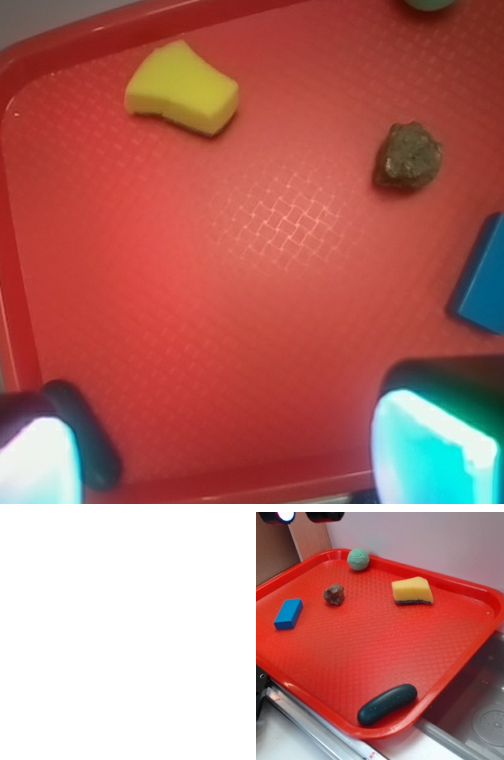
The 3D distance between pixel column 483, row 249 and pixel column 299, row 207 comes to 10 cm.
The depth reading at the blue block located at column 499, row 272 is 23 cm.
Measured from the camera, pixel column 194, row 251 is 25 cm away.
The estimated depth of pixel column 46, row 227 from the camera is 25 cm.
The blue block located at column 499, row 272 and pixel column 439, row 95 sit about 11 cm from each other.
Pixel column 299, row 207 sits 25 cm from the camera.
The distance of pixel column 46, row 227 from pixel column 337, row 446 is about 22 cm.
